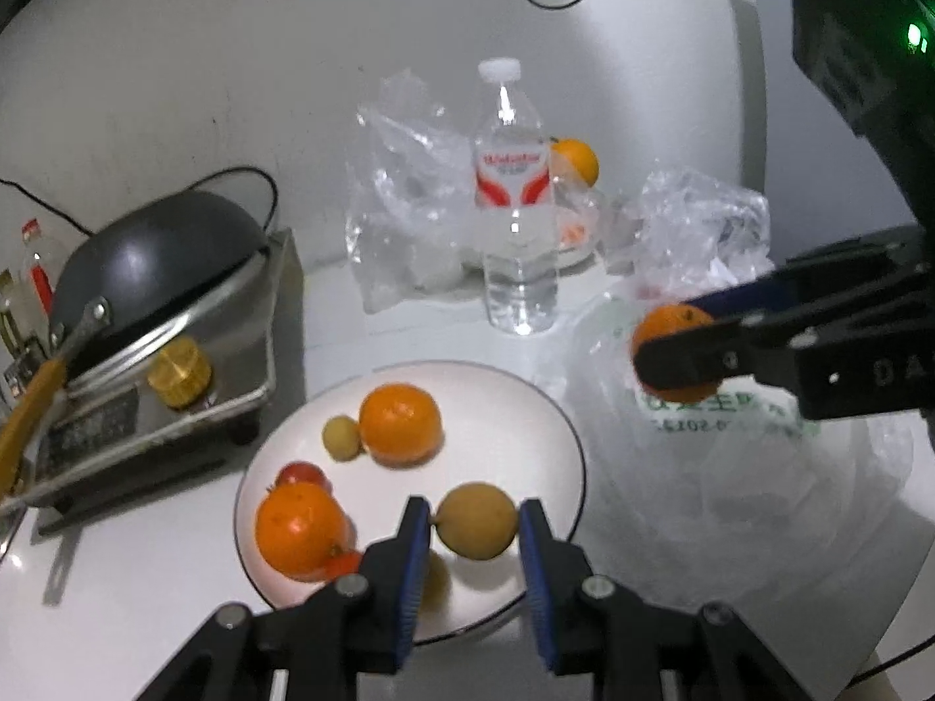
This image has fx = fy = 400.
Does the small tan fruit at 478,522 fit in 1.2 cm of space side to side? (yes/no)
No
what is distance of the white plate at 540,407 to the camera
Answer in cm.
21.5 cm
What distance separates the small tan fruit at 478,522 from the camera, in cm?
11.2 cm
